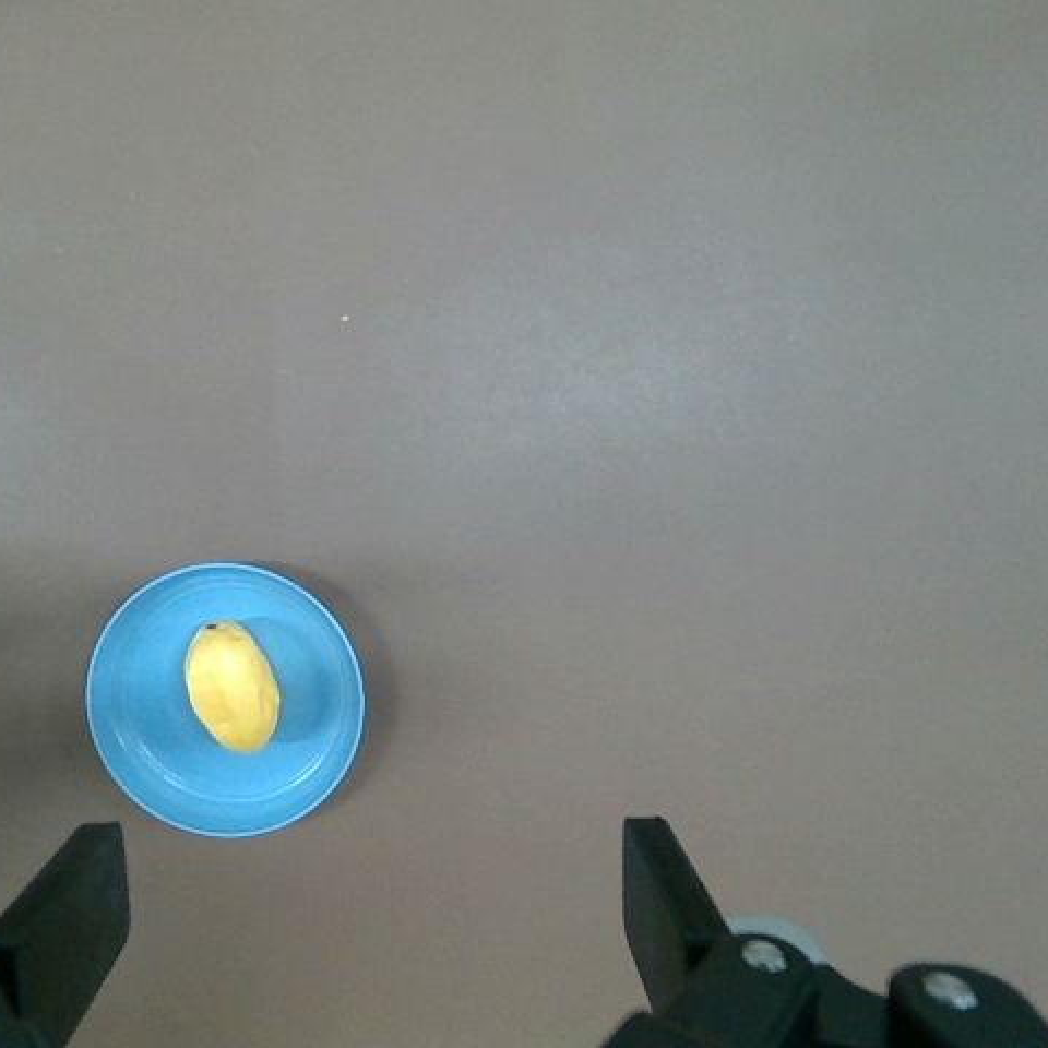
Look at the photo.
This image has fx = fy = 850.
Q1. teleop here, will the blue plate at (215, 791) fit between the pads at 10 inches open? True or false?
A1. true

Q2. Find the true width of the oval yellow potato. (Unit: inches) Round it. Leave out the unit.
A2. 2

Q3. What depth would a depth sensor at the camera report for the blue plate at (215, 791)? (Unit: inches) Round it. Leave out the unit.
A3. 24

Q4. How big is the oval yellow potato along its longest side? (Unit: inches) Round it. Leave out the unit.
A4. 3

